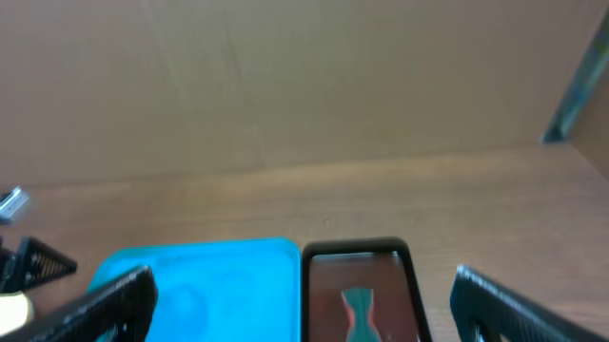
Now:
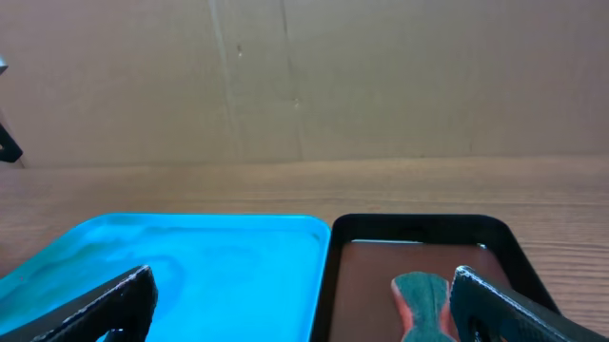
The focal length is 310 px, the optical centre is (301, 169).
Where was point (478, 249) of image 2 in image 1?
[392, 256]
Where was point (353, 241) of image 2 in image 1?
[314, 257]
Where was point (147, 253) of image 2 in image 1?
[169, 284]
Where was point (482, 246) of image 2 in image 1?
[395, 253]
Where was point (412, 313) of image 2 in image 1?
[353, 317]
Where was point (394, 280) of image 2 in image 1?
[343, 292]
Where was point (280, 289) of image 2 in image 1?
[272, 303]
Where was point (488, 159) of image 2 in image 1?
[408, 161]
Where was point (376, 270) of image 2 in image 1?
[331, 281]
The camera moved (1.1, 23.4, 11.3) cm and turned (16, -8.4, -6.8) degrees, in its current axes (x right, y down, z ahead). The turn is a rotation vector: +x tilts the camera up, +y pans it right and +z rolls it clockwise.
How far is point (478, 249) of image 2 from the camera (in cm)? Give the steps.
Match in image 1: (392, 256)
Lens distortion: small
With the camera's turn undone = (392, 256) rotated by (-16, 8.4, 6.8) degrees = (442, 385)
Disparity in y = 385 - 249 = 136 px
Pixels from centre = 385 - 169 = 216 px
Depth = (focal length · move down - pixels from centre · move ahead) / disparity = (310 · 23.4 - 216 · 11.3) / 136 = (7254 - 2440.8) / 136 = 4813.2 / 136 = 35.4 cm
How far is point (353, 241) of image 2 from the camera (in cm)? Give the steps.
Match in image 1: (314, 257)
Lens distortion: small
With the camera's turn undone = (314, 257) rotated by (-16, 8.4, 6.8) degrees = (347, 368)
Disparity in y = 368 - 241 = 127 px
Pixels from centre = 368 - 169 = 199 px
Depth = (focal length · move down - pixels from centre · move ahead) / disparity = (310 · 23.4 - 199 · 11.3) / 127 = (7254 - 2248.7) / 127 = 5005.3 / 127 = 39.4 cm
